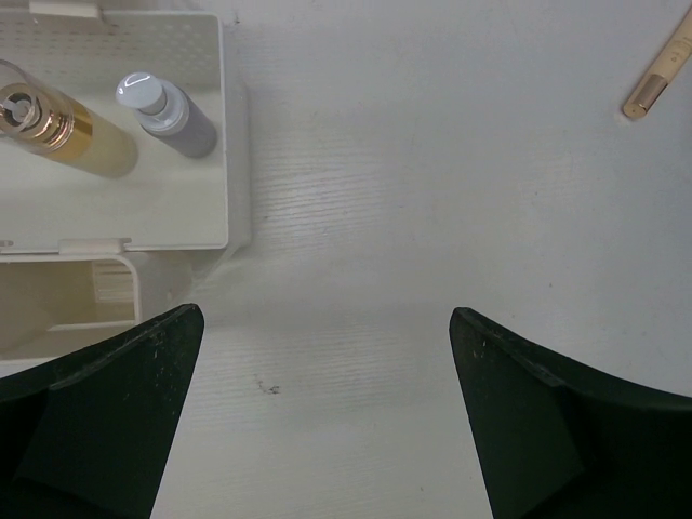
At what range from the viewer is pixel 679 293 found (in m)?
0.344

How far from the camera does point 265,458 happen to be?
320 millimetres

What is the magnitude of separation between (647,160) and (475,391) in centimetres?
32.0

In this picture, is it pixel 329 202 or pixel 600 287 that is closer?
pixel 329 202

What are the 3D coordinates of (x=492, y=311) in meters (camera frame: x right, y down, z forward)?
(0.118, 0.036, 0.330)

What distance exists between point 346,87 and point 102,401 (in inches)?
11.08

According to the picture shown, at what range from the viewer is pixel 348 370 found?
32.3 centimetres

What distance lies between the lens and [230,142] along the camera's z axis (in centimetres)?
22.8

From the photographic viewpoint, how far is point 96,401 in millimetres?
86

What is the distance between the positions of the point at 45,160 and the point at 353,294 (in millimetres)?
238

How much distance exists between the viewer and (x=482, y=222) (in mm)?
326

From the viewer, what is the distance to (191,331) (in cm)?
14.1

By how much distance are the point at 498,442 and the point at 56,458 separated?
0.315 feet

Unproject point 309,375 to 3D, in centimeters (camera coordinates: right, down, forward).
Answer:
(-2.4, 8.3, 32.0)

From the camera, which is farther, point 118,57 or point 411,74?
point 411,74

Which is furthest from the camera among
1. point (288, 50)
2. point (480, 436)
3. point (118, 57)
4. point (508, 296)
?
point (508, 296)

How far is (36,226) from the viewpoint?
11.57 inches

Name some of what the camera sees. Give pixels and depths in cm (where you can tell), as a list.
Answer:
- bare table [378, 215]: 31.9 cm
- gold bottle [60, 130]: 20.7 cm
- grey bottle [173, 114]: 21.8 cm
- white tray [223, 163]
